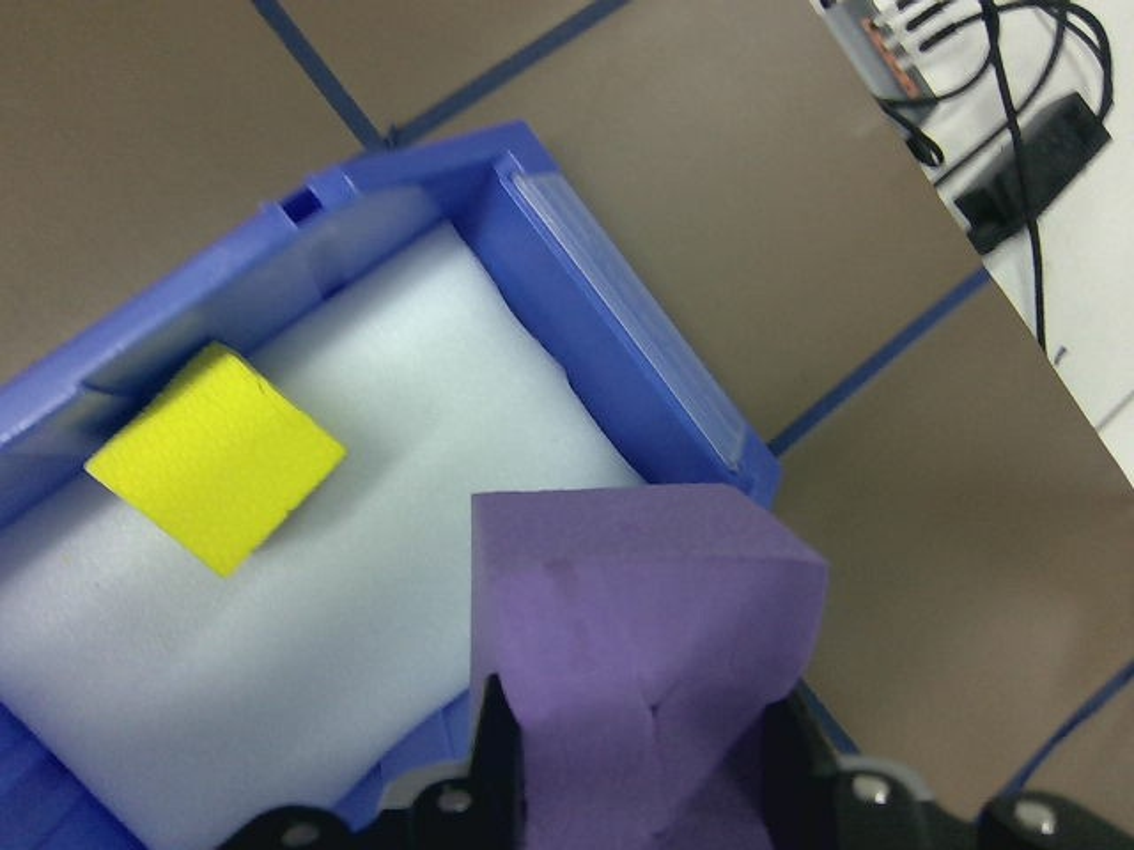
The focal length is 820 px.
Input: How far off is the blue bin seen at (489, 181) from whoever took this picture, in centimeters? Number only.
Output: 32.3
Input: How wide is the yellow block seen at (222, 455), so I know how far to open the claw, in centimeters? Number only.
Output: 5.8
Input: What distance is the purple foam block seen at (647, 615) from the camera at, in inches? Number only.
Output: 5.1
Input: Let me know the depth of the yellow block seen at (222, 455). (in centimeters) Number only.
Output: 27.7
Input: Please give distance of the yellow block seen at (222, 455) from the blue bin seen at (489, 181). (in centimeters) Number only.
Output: 14.4
